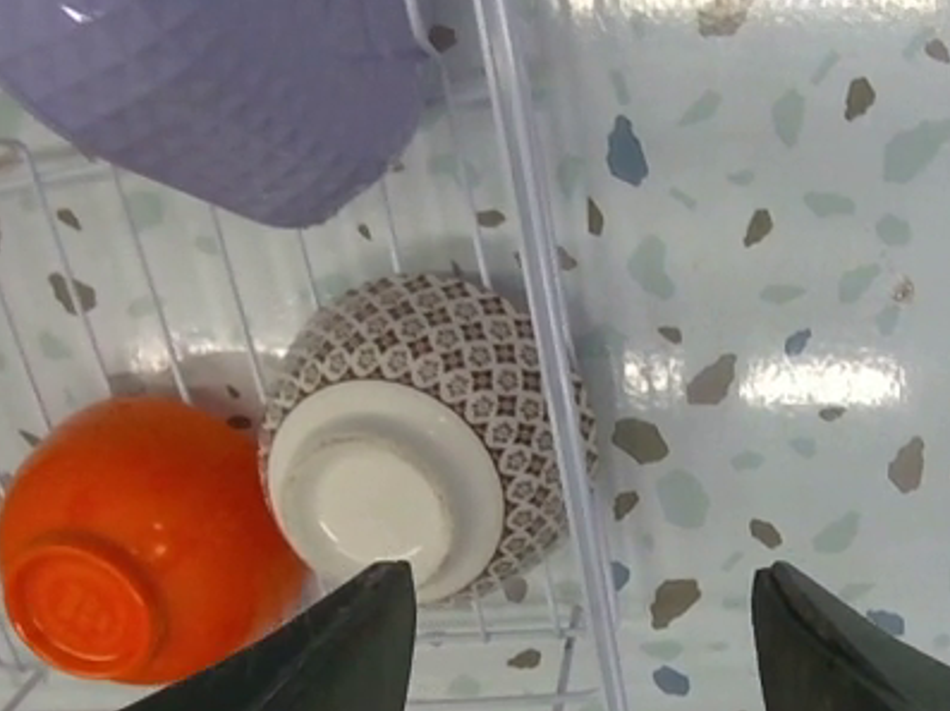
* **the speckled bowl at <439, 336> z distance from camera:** 0.281 m
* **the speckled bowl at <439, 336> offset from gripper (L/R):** left by 0.043 m
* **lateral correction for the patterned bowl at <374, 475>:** left
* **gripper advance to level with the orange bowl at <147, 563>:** 0.087 m
